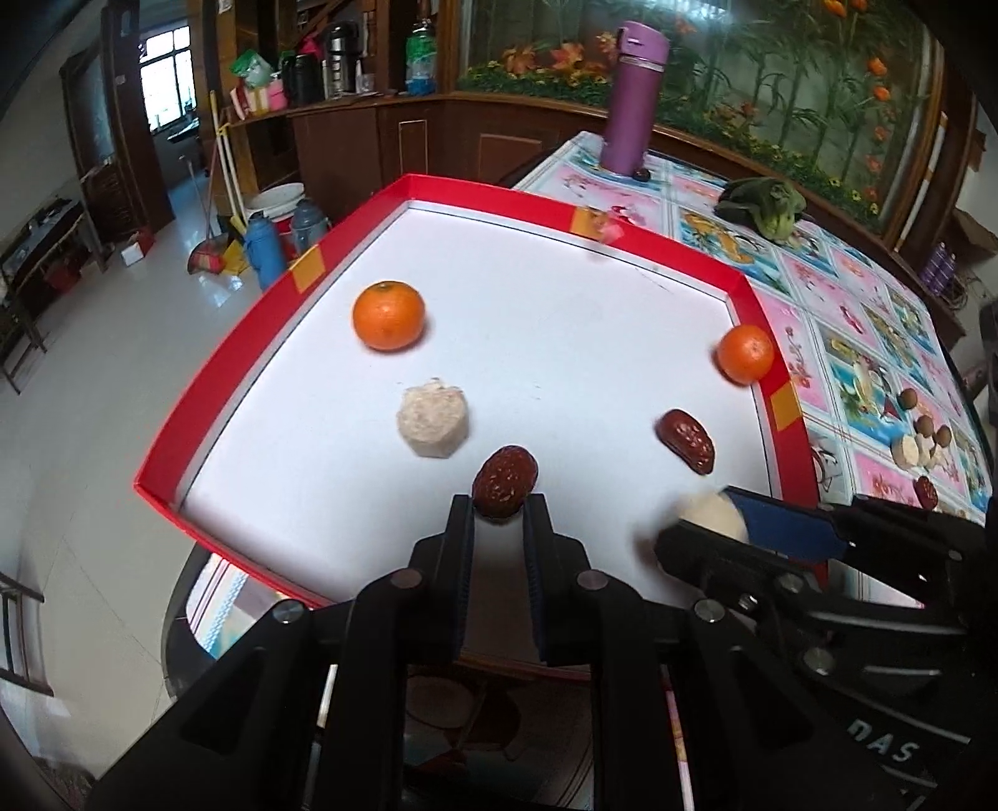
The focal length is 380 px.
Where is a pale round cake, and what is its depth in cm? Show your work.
Location: (433, 421)
Endpoints: (397, 416), (468, 420)
Size in the image = √((468 − 397)² + (420 − 416)²) = 71 px
Real size ≈ 2.4 cm
Distance from the camera = focal length × real size / size in the image = 380 × 2.4 / 71 = 12.8 cm
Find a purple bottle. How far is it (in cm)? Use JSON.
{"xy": [630, 100], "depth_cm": 32.7}
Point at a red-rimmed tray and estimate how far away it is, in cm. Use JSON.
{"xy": [249, 349], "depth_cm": 14.1}
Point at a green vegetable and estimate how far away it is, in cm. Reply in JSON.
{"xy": [764, 203], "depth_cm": 31.5}
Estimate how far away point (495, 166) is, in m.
1.158
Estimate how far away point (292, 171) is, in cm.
147.9
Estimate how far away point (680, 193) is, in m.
0.394
